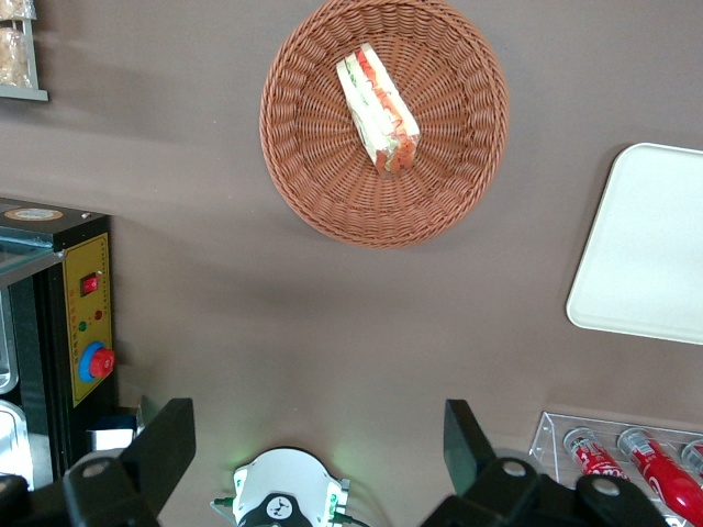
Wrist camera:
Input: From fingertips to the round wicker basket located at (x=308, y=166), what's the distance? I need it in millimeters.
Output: 442 millimeters
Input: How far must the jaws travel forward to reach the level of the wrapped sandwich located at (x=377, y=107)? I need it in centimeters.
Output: 32.3 centimeters
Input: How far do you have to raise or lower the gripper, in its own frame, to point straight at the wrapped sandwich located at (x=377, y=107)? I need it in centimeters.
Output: up by 17.4 centimeters
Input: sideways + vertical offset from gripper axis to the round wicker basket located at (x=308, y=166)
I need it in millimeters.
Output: left by 47 millimeters and up by 120 millimeters
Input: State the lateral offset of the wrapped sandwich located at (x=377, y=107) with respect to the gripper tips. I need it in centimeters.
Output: right by 3.8 centimeters
